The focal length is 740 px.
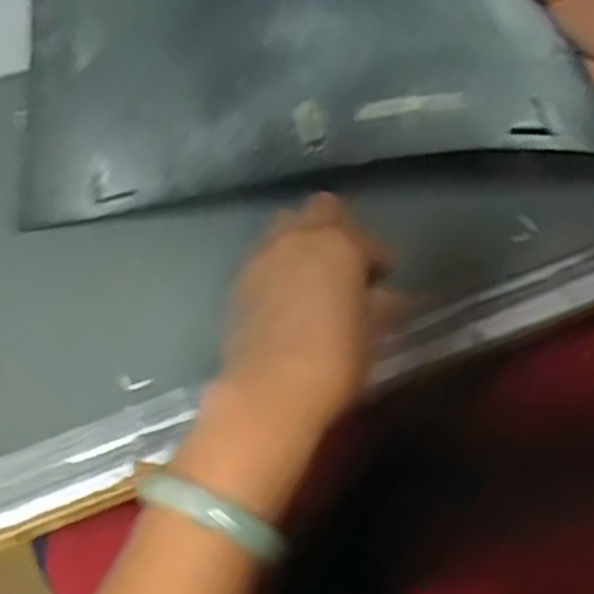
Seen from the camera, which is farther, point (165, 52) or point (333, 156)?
point (165, 52)

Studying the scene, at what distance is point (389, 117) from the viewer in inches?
15.67

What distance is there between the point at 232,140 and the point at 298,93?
0.05 m

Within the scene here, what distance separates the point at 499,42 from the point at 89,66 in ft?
0.81

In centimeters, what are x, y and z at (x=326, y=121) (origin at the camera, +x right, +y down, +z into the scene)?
(1.5, -9.5, 40.5)

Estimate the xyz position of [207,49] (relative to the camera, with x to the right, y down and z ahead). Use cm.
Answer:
(-5.5, -15.1, 45.1)

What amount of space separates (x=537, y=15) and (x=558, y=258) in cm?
14.6

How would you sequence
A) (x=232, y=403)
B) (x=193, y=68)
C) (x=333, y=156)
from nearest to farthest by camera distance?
(x=232, y=403)
(x=333, y=156)
(x=193, y=68)

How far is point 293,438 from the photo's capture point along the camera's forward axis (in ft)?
1.00

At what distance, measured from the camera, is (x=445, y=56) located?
1.368 ft

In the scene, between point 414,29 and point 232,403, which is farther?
point 414,29

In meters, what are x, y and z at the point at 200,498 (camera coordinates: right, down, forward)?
(-0.037, 0.077, 0.279)

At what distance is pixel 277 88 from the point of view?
1.419ft

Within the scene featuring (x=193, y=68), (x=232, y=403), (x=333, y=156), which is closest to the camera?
(x=232, y=403)

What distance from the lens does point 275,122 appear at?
0.41 metres

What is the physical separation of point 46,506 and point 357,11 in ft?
1.10

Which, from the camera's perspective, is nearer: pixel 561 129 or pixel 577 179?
pixel 561 129

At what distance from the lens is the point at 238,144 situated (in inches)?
16.16

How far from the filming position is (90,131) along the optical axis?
0.44 meters

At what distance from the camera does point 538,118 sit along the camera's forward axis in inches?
16.22

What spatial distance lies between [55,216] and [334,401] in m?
0.20

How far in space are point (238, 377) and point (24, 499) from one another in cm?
16.9

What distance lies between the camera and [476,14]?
42.7 cm
